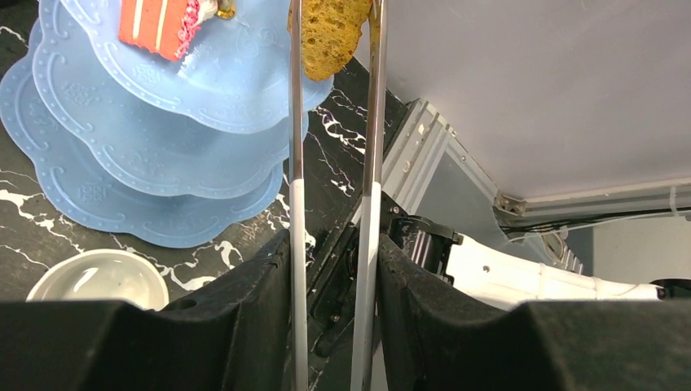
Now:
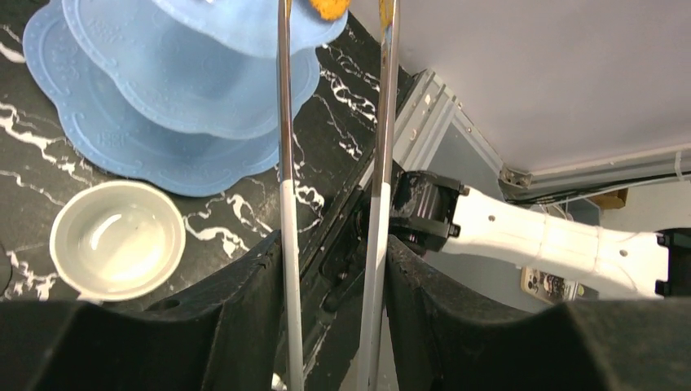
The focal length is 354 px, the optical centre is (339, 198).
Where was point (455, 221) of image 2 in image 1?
[449, 270]
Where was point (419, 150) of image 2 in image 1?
[413, 181]
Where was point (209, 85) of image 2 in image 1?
[192, 142]
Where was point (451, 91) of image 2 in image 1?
[444, 120]
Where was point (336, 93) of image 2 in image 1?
[327, 128]
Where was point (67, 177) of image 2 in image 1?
[45, 233]
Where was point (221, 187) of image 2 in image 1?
[208, 236]
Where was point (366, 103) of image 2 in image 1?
[358, 136]
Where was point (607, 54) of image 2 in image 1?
[601, 92]
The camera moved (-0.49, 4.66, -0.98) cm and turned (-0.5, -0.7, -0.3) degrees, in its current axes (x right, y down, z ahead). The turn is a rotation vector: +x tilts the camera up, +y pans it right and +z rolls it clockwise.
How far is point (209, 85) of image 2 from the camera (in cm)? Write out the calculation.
Same point in image 1: (192, 142)
Lens distortion: small
Corrected for the turn = (192, 142) rotated by (0.5, 0.7, 0.3) degrees = (197, 138)
Parallax in y = 138 − 85 = 53 px
Pixels from centre = 138 − 198 = -60 px
Depth = (focal length × move down − pixels from centre × move ahead) / parallax = (354 × 4.66 − (-60) × (-0.98)) / 53 = (1649.64 − 58.8) / 53 = 1590.84 / 53 = 30.0 cm
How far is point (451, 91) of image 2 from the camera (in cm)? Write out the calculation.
Same point in image 1: (444, 120)
Lens distortion: small
Corrected for the turn = (444, 120) rotated by (0.5, 0.7, 0.3) degrees = (449, 117)
Parallax in y = 117 − 91 = 26 px
Pixels from centre = 117 − 198 = -81 px
Depth = (focal length × move down − pixels from centre × move ahead) / parallax = (354 × 4.66 − (-81) × (-0.98)) / 26 = (1649.64 − 79.38) / 26 = 1570.26 / 26 = 60.4 cm
